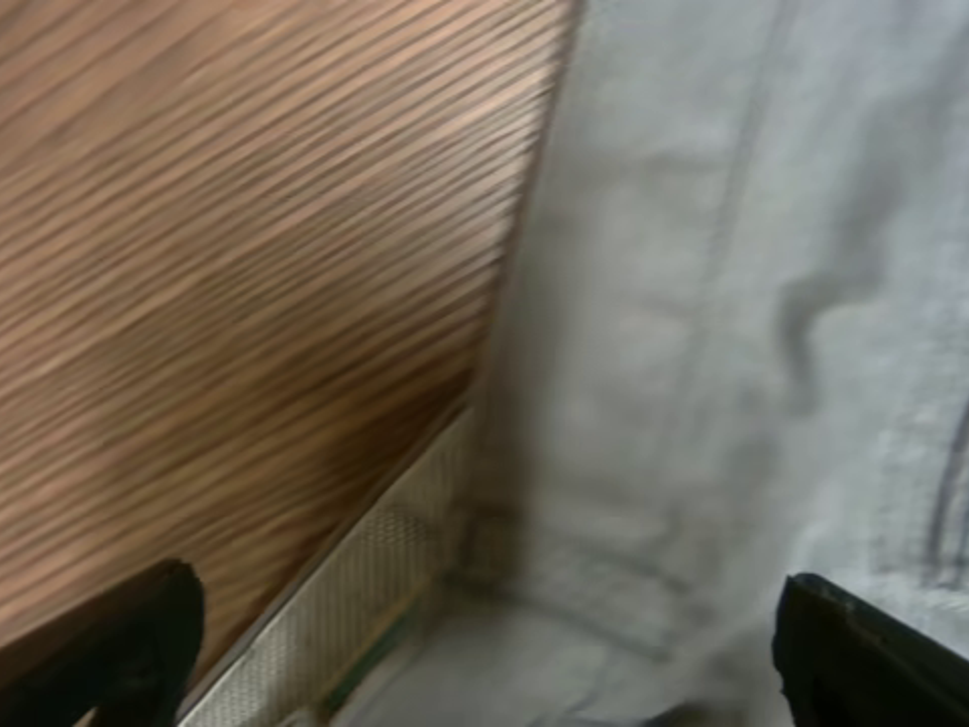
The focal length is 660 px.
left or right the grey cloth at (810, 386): right
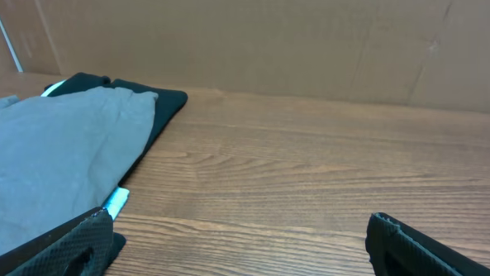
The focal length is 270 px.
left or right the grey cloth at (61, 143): left
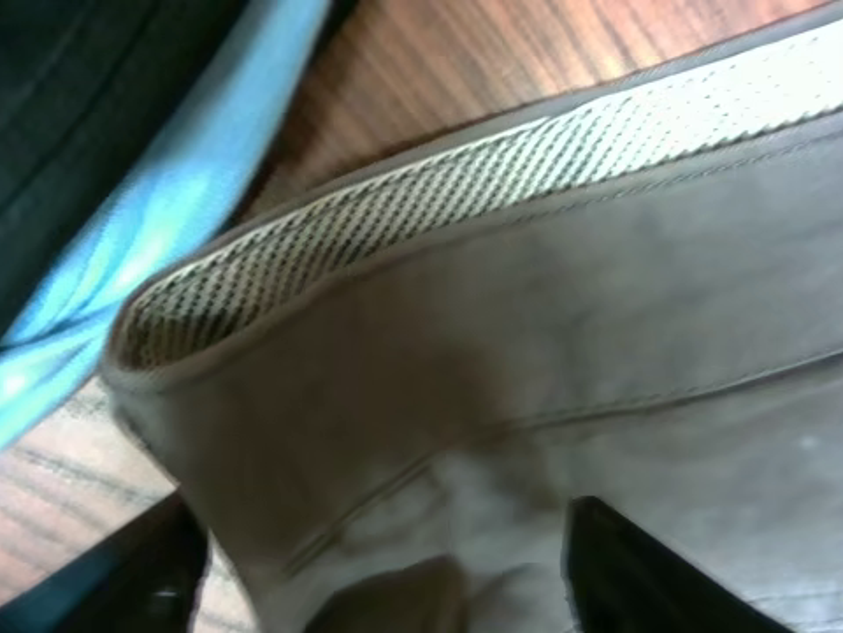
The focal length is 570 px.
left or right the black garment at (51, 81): left
